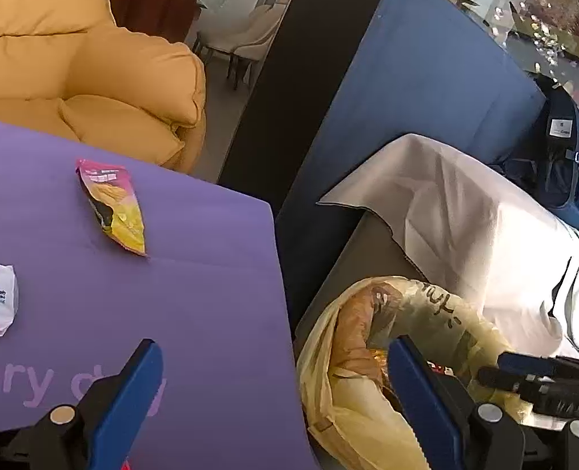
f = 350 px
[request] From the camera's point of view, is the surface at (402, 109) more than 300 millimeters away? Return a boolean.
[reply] True
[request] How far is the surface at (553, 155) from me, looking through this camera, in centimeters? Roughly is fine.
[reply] 65 centimeters
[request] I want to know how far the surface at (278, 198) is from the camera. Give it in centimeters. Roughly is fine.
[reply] 69 centimeters
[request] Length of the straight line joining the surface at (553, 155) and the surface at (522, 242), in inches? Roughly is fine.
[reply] 13 inches
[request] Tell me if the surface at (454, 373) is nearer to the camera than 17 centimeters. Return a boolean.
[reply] False
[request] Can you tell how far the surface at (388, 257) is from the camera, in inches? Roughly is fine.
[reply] 25 inches
